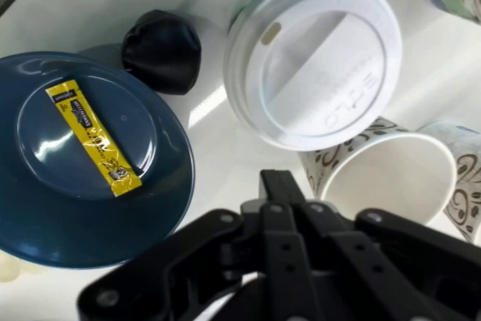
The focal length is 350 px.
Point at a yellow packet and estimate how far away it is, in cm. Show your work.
Location: (94, 138)
Endpoints: (59, 84), (129, 191)
Size in pixels = √((129 − 59)² + (191 − 84)²) = 128 px
True size ≈ 10.6 cm
Distance = focal length × true size ÷ size in pixels = 350 × 10.6 ÷ 128 = 29.0 cm
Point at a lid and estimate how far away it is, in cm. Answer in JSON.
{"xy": [317, 70], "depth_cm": 16.7}
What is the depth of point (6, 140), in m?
0.278
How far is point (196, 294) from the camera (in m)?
0.112
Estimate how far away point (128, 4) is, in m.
0.255
